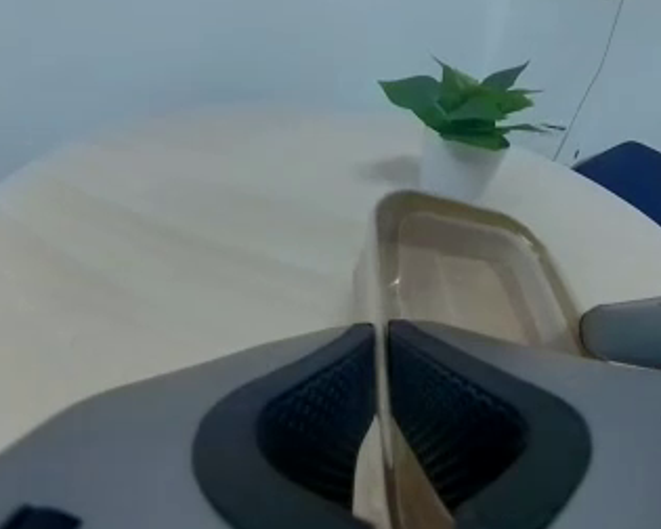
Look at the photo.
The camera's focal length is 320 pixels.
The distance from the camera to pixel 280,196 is 36.0 cm.
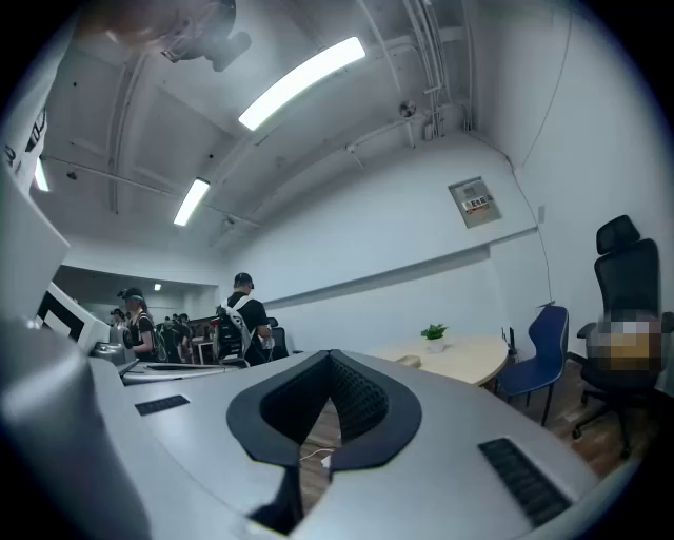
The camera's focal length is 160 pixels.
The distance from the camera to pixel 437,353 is 83.1 cm.
